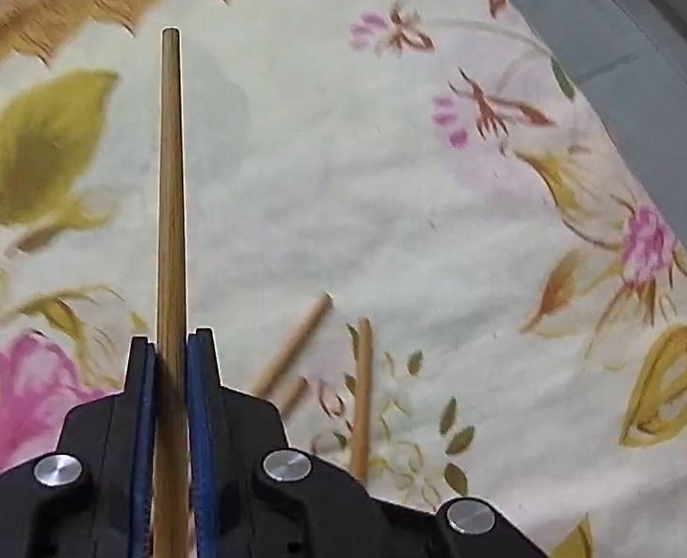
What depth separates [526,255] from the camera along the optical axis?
0.231 meters

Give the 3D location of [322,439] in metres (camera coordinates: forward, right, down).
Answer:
(0.214, -0.006, 0.059)

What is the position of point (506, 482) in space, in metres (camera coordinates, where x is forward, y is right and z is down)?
(0.197, 0.062, 0.072)

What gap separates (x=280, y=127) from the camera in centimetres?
27.2

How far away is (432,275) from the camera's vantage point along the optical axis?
23.4 cm

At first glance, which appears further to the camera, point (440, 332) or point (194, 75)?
point (194, 75)

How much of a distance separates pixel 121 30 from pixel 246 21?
3.23 inches

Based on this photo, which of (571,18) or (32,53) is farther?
(571,18)

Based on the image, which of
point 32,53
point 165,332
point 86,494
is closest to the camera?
point 86,494

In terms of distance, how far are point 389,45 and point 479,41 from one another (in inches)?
1.84

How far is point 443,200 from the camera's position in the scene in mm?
246

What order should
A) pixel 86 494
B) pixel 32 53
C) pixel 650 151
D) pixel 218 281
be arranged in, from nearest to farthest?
pixel 86 494, pixel 218 281, pixel 32 53, pixel 650 151

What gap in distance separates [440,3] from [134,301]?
0.713 feet

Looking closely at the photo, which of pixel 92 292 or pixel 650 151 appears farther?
pixel 650 151

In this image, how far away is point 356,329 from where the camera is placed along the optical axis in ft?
0.755

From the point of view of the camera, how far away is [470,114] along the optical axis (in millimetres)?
260

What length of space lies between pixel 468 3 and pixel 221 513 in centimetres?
28.7

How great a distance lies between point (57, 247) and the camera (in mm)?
261

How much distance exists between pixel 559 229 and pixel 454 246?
4.6 centimetres

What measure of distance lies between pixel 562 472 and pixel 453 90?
6.79 inches

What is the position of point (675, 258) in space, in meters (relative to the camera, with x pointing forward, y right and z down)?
(0.220, 0.142, -0.004)

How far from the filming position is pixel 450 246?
0.237 metres

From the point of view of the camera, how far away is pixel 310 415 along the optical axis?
218 mm
